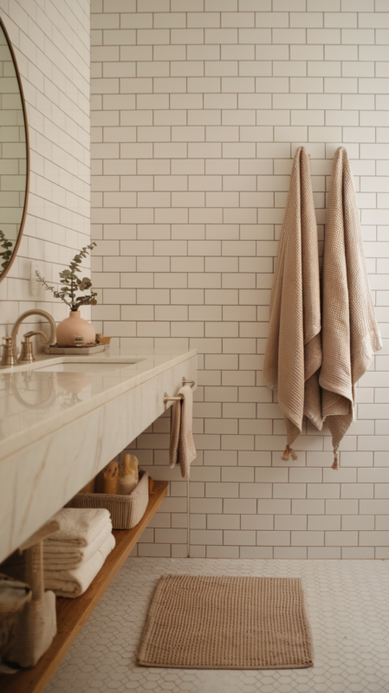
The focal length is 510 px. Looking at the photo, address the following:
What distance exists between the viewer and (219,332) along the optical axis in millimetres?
2582

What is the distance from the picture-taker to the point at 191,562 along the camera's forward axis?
255 centimetres

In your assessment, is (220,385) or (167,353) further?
(220,385)

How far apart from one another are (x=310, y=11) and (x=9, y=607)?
2802 mm

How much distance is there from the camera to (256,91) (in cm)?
253

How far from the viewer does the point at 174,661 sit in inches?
70.9

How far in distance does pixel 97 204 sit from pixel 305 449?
64.1 inches

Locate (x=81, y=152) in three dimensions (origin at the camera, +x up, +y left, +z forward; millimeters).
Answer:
(941, 545, 2463)

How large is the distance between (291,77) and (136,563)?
2543 millimetres

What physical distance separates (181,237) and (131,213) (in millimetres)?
284

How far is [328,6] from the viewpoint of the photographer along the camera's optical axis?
251cm

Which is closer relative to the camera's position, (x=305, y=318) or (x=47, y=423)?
(x=47, y=423)

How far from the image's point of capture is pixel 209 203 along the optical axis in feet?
8.41

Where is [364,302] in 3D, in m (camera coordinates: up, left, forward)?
(0.20, -0.79, 2.37)

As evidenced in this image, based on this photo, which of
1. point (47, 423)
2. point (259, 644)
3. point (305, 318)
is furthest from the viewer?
point (305, 318)

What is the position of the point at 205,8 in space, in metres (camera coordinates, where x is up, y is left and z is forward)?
(1.68, -0.06, 2.52)

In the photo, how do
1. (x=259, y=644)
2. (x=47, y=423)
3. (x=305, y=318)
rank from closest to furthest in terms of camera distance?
(x=47, y=423) → (x=259, y=644) → (x=305, y=318)

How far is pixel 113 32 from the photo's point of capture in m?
2.54

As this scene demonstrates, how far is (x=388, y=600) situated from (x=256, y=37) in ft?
8.87

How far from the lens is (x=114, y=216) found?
2.59 metres

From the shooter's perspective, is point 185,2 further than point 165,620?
Yes

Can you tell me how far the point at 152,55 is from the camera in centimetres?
254

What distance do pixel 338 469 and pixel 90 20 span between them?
257 centimetres
